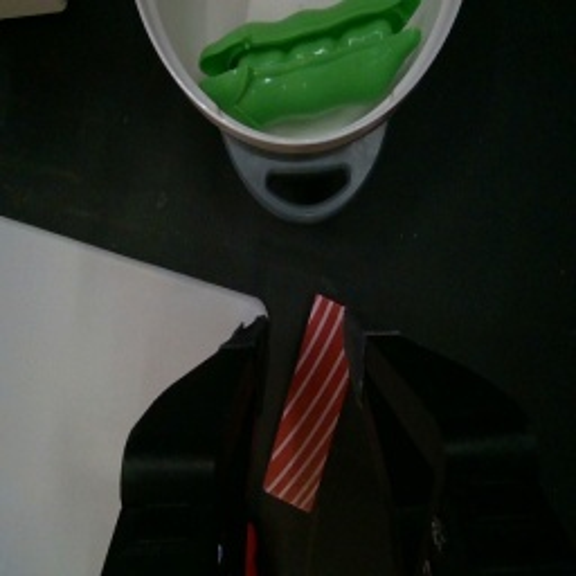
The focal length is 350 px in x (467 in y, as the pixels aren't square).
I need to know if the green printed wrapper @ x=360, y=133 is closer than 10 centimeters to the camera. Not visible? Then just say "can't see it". can't see it
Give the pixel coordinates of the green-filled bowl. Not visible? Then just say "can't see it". x=304, y=64
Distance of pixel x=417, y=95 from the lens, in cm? 16.7 centimeters
